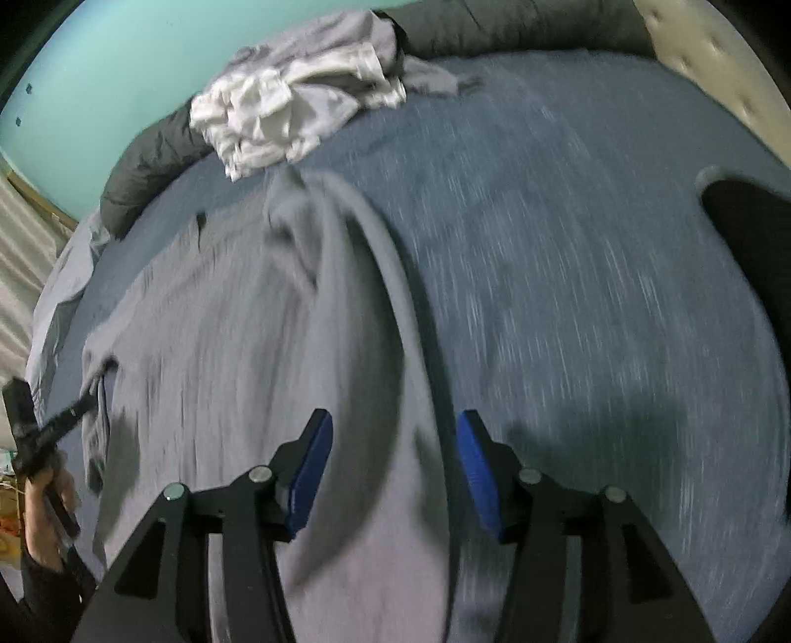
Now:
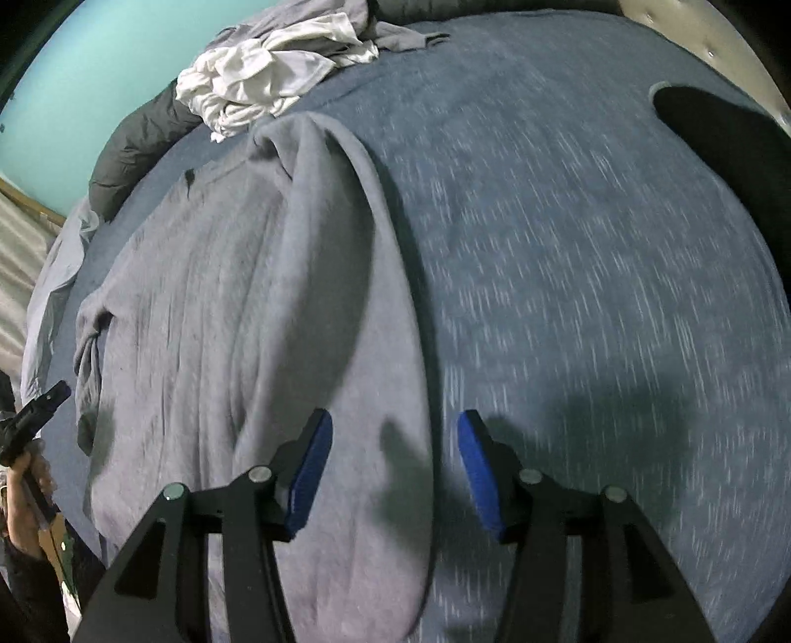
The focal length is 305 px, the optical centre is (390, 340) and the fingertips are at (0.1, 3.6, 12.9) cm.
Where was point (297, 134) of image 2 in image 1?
[319, 225]
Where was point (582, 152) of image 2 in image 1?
[627, 268]
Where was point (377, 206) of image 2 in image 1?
[405, 321]
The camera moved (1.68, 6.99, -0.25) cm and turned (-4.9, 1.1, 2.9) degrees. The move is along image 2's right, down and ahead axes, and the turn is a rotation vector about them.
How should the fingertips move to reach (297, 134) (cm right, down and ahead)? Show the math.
Same point in image 1: (319, 225)
Lens distortion: too large to triangulate
Estimated depth ≈ 19.3 cm
Right of the camera ≈ -7.4 cm
Down from the camera ≈ -16.4 cm
From the fingertips = (right, down, depth) - fingertips = (-7.4, -16.4, 19.3) - (0.1, 3.6, 12.9) = (-7.5, -20.0, 6.4) cm
Between the fingers? no
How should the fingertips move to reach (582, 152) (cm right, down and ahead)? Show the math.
Same point in image 1: (627, 268)
Lens distortion: too large to triangulate
Estimated depth ≈ 16.2 cm
Right of the camera ≈ 14.4 cm
Down from the camera ≈ -14.1 cm
From the fingertips = (right, down, depth) - fingertips = (14.4, -14.1, 16.2) - (0.1, 3.6, 12.9) = (14.3, -17.7, 3.3) cm
Between the fingers? no
